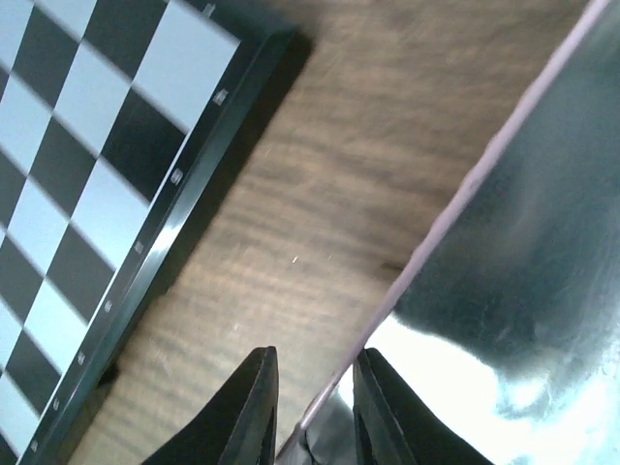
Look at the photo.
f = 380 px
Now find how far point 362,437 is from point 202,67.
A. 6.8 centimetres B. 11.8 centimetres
B. 11.8 centimetres
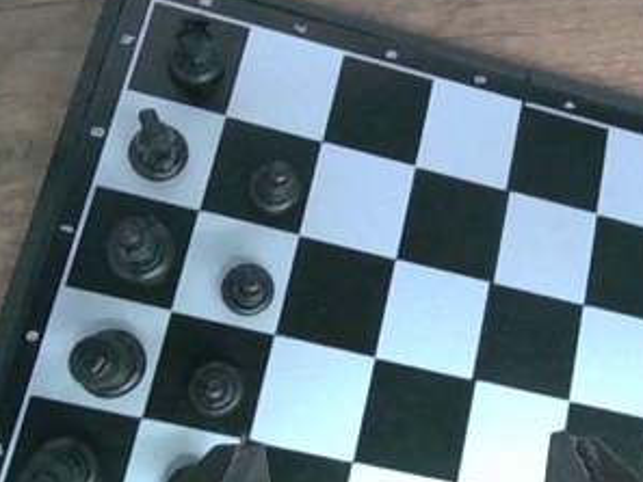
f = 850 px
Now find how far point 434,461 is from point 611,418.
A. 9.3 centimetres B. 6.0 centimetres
B. 6.0 centimetres
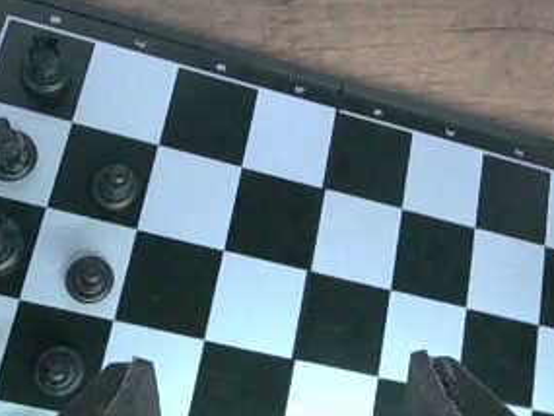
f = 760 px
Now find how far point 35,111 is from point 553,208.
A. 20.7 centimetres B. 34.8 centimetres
A. 20.7 centimetres
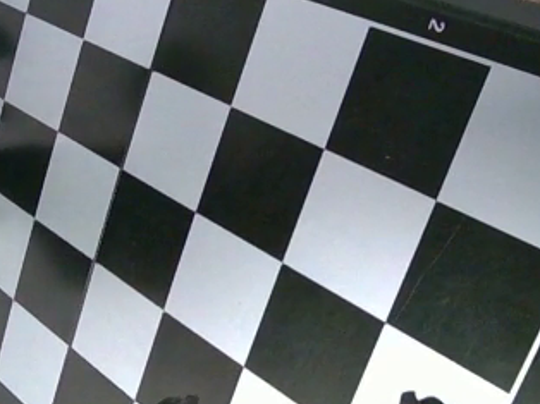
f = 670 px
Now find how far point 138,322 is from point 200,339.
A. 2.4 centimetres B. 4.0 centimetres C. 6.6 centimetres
A. 2.4 centimetres
